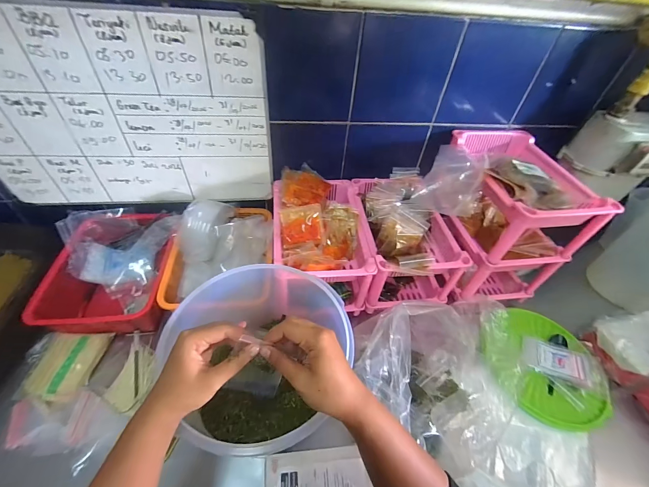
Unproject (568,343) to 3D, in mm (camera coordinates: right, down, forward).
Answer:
(584, 241, 693)

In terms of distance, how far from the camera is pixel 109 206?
739mm

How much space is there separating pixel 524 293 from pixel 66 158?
1111 mm

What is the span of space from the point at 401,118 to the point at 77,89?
25.65 inches

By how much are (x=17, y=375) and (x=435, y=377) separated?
804mm

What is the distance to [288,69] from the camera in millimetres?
570

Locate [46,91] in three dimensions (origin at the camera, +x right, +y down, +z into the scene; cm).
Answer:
(-51.0, -27.9, 53.0)

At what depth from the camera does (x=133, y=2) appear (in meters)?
0.461

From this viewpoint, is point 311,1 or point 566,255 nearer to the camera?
point 311,1

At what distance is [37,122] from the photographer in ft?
1.846

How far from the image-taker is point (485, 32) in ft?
2.354

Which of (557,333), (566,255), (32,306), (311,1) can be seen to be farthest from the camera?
(557,333)

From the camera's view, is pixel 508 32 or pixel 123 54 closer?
pixel 123 54

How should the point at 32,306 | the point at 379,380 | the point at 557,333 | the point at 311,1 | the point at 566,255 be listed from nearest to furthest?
1. the point at 379,380
2. the point at 311,1
3. the point at 32,306
4. the point at 566,255
5. the point at 557,333

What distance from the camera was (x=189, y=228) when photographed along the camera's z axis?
25.77 inches

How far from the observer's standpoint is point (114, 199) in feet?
2.328

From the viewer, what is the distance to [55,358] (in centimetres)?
56.8

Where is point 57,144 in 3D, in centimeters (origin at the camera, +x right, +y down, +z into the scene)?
(-55.3, -20.5, 59.9)

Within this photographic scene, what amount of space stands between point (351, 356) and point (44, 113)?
2.354 ft

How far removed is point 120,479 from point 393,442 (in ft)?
0.855

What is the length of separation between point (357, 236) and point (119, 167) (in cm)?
55.7

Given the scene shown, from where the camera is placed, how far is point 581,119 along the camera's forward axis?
73.3 centimetres

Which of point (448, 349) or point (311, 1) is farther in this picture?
point (448, 349)
